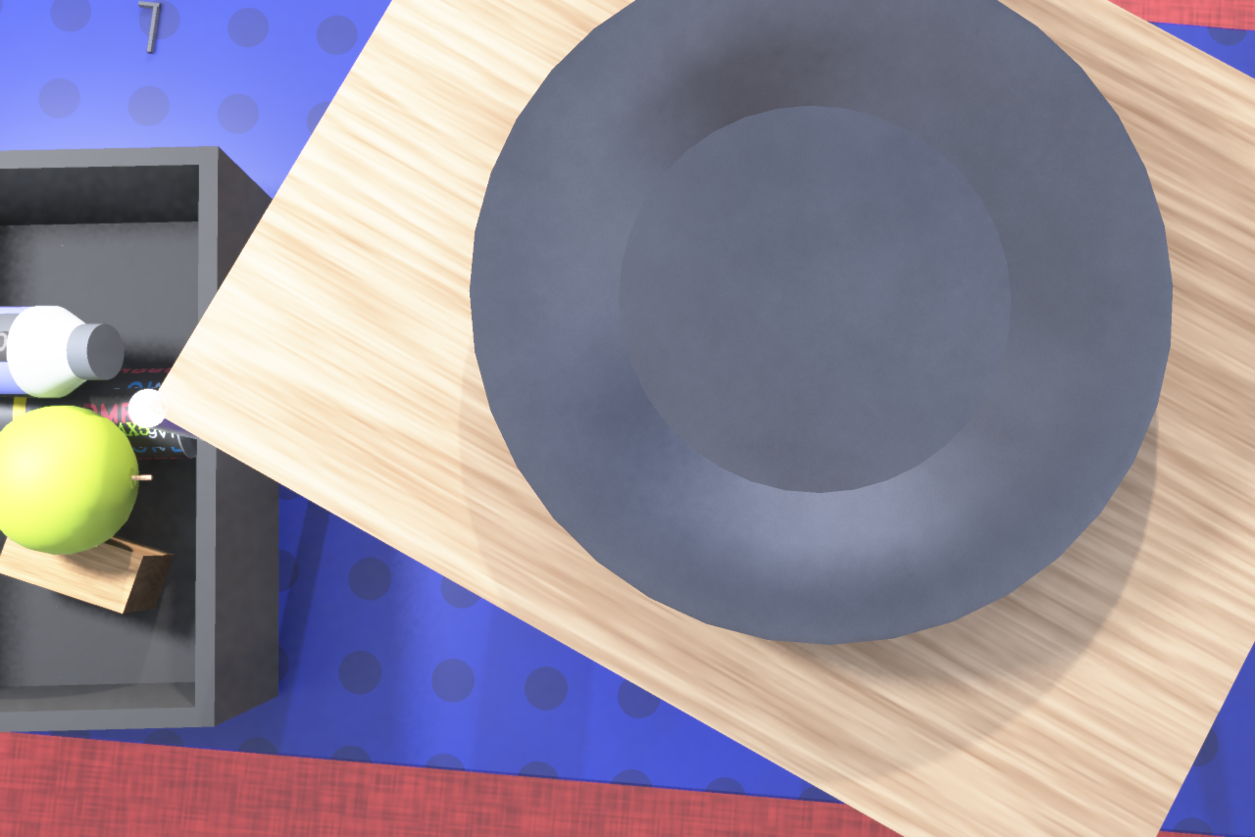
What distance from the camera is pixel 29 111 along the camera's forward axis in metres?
0.781

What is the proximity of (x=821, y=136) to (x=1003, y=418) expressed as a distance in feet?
0.413

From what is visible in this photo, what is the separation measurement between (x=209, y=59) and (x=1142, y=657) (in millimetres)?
639

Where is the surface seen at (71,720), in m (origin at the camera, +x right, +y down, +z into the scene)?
(-0.280, 0.152, 0.629)

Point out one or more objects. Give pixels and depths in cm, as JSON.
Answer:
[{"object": "plate", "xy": [821, 307], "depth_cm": 46.8}, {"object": "bottle", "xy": [53, 352], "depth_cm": 65.9}]

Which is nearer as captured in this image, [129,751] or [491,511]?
[491,511]

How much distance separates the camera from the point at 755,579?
448 millimetres

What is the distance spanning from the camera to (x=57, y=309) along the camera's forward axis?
0.675 metres

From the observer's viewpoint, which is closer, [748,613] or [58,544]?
[748,613]

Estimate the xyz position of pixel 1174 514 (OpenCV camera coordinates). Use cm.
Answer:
(20.4, 3.6, 46.6)

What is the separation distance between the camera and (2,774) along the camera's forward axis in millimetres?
1334

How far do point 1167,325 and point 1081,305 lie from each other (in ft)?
0.099

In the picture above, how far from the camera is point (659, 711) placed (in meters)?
0.750

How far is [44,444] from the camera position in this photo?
64.4 centimetres

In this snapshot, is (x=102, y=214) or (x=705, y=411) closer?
(x=705, y=411)

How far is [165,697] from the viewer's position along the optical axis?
67.4 cm

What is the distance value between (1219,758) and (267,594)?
575 millimetres

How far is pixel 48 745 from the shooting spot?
4.387 ft
